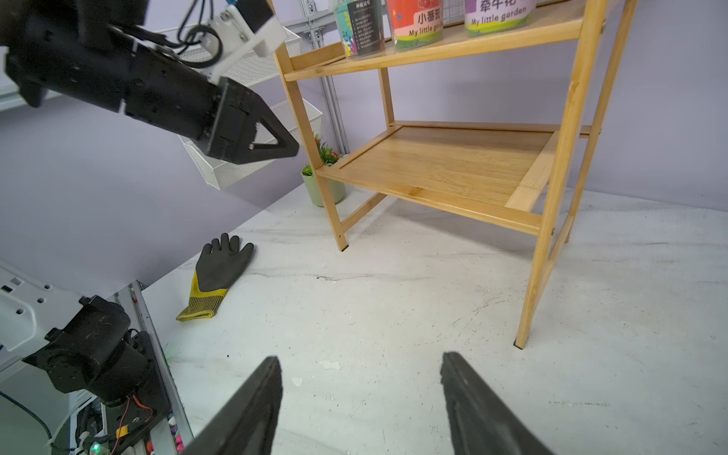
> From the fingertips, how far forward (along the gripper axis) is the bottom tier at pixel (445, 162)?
30.5 cm.
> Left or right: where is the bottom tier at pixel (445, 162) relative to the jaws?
Right.
